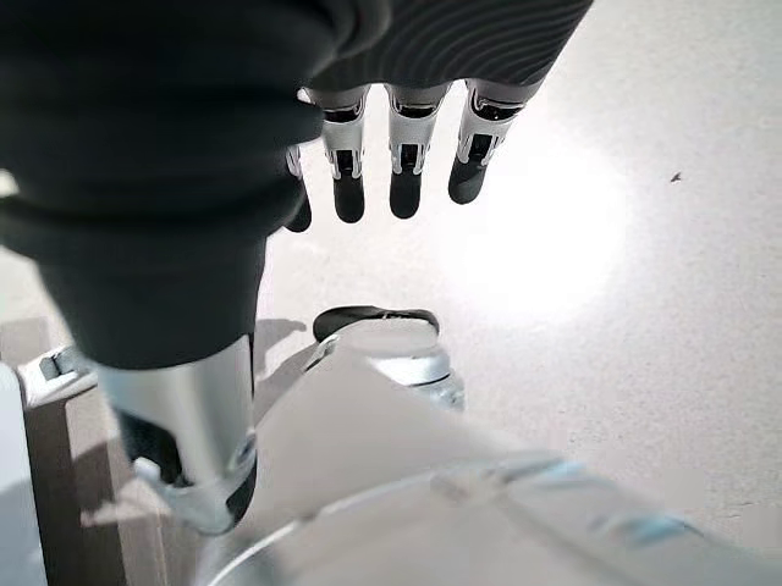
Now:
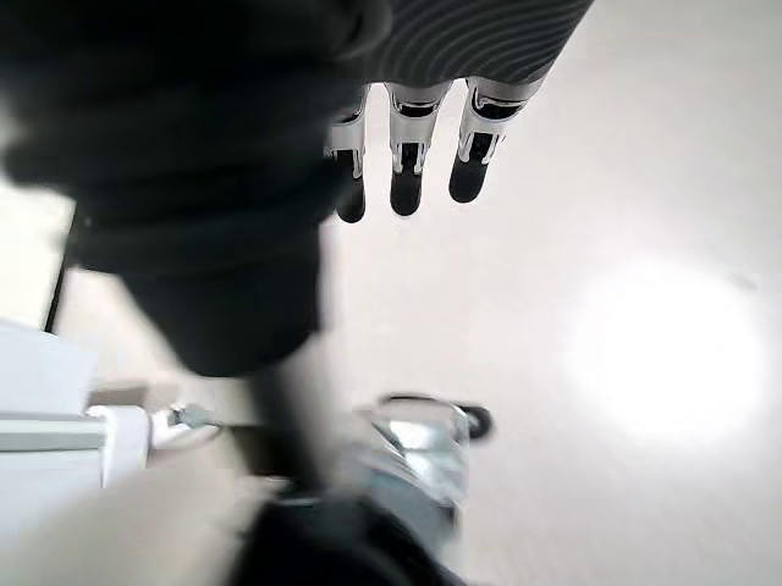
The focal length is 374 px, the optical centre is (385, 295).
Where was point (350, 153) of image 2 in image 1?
on the gripper
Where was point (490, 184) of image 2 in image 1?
hidden
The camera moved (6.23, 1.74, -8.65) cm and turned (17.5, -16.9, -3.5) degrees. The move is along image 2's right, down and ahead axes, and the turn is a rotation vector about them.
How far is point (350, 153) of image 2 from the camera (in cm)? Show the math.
Match in image 1: it moves with the camera, so can't triangulate
Depth ≈ 12.0 cm
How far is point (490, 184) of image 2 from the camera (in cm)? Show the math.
Match in image 1: hidden, so can't triangulate
Depth ≈ 78.1 cm
